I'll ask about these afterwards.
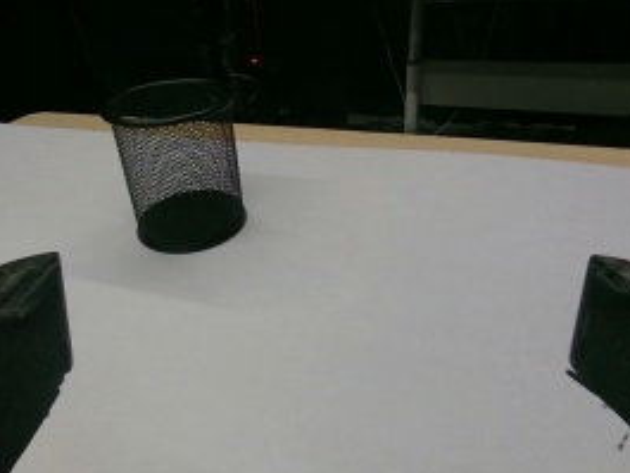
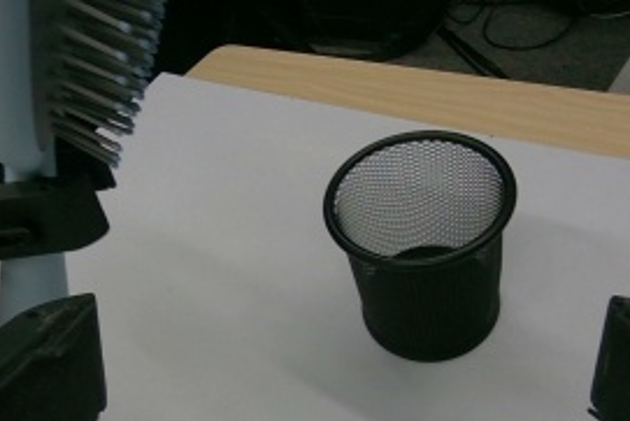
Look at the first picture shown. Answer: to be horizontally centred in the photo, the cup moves right.
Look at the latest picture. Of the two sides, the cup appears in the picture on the right.
